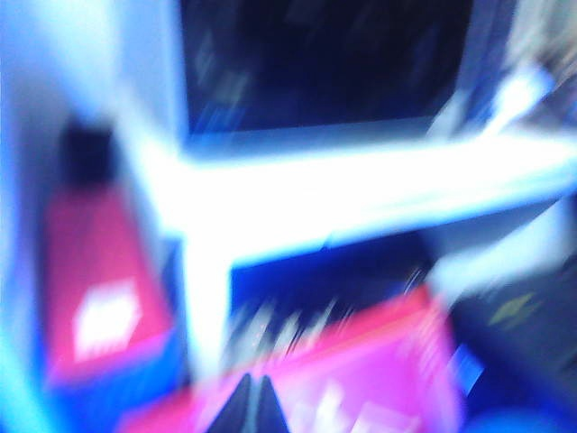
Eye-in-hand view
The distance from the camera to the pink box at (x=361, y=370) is 501 millimetres.
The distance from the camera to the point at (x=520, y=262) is 728 millimetres.
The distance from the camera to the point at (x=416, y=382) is 536 millimetres.
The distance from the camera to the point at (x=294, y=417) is 472 millimetres.
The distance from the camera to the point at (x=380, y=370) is 511 millimetres.
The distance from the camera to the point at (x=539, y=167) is 583 millimetres.
